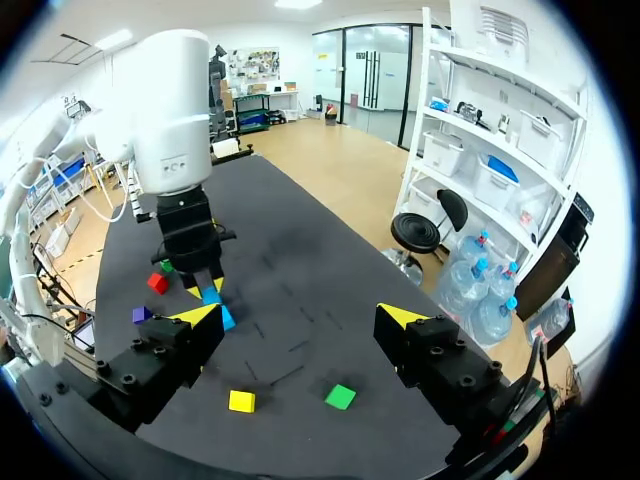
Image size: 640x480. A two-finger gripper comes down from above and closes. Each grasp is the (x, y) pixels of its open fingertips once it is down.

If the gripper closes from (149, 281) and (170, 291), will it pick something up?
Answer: Yes

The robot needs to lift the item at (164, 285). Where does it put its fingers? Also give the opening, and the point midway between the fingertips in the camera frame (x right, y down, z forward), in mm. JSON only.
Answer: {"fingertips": [[151, 296], [168, 276]], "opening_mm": 62, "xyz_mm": [-312, 113, 362]}

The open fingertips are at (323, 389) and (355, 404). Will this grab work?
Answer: Yes

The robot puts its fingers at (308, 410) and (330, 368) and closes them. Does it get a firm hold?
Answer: No

